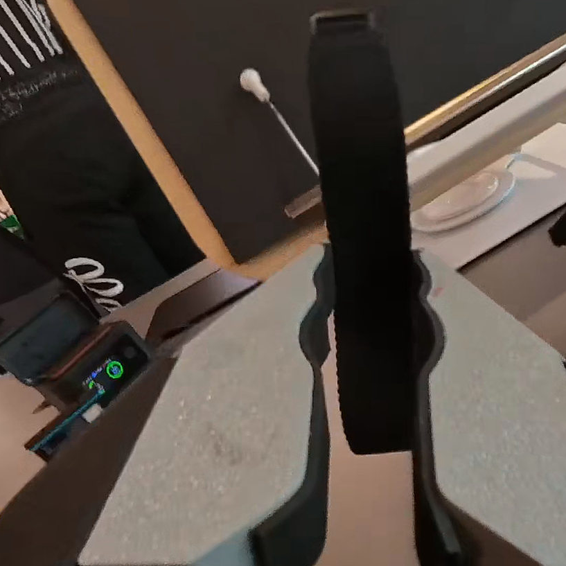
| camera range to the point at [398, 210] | 5.1 in. |
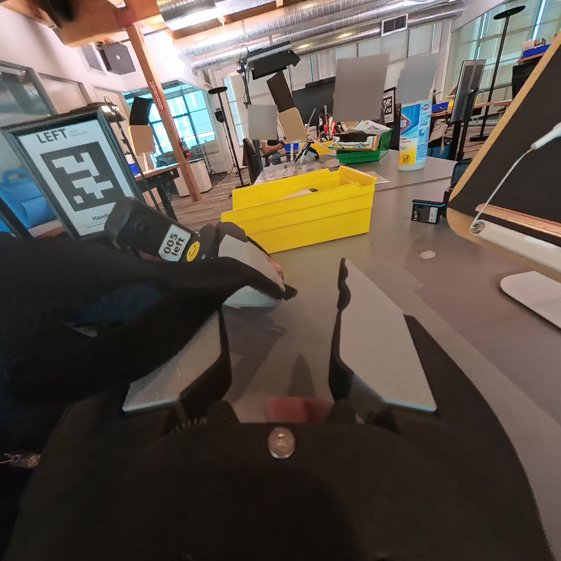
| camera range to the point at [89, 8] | 139.1 in. |
